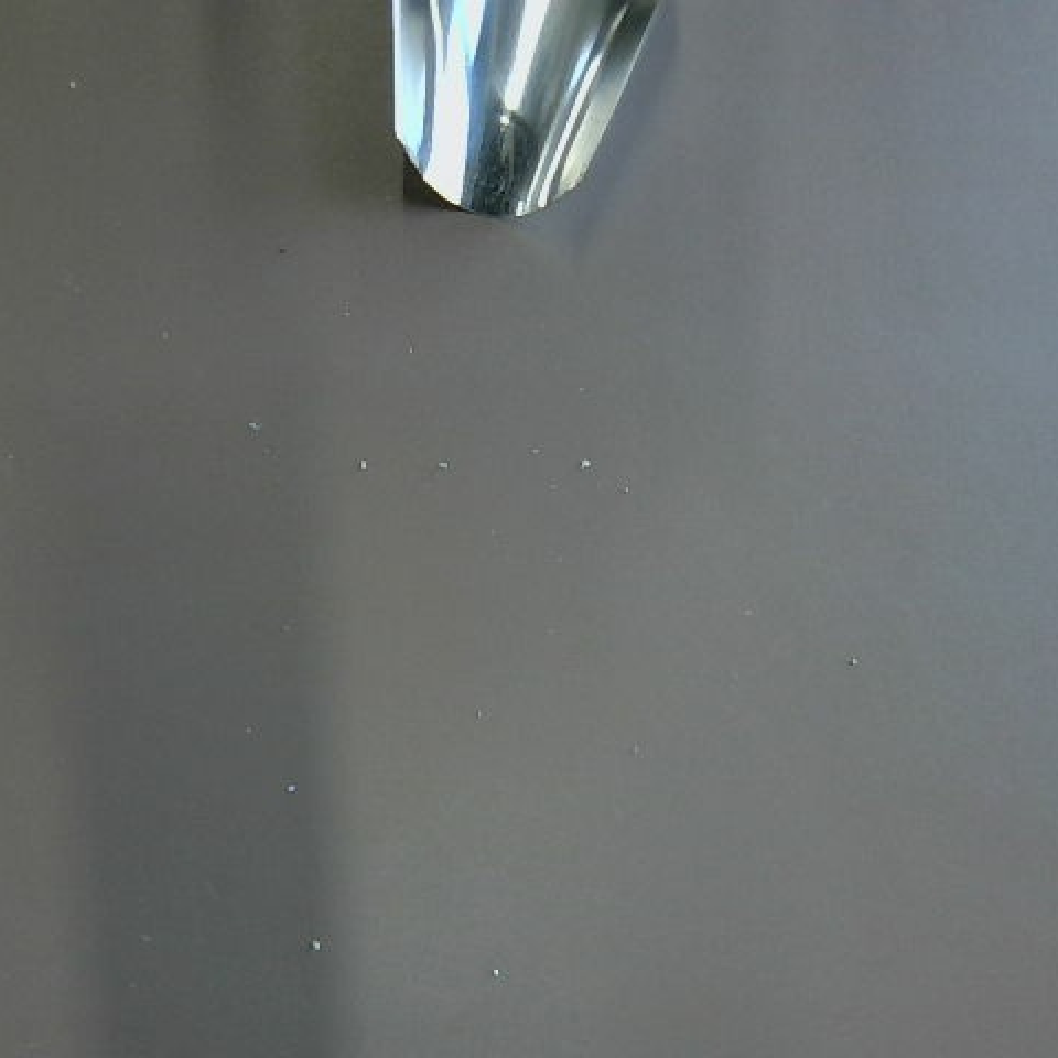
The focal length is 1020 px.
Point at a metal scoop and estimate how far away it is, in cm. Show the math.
Pixel: (519, 100)
Endpoints: (395, 109), (616, 109)
Apparent size = 616 - 395 = 221 px
True size: about 7.6 cm
Depth = focal length * true size / apparent size = 1020 * 7.6 / 221 = 35.1 cm
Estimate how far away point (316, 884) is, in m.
0.373
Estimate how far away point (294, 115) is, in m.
0.373
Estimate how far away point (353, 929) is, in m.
0.373
